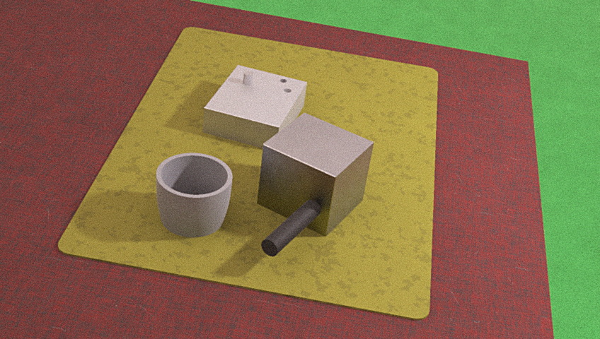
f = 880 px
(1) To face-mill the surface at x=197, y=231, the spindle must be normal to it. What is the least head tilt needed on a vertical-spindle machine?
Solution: 79 deg
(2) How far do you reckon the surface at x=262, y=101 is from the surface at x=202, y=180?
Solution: 0.13 m
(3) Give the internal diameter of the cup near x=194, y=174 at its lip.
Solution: 0.05 m
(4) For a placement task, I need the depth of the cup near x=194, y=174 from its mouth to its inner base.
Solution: 0.04 m
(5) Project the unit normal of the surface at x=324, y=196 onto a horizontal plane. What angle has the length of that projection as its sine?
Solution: 90 deg
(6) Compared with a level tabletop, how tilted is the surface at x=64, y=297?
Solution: 0 deg
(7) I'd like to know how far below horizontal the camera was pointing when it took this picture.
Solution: 35 deg
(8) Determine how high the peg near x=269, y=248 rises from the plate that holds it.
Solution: 0.06 m
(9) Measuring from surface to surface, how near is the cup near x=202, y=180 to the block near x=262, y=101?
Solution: 0.09 m
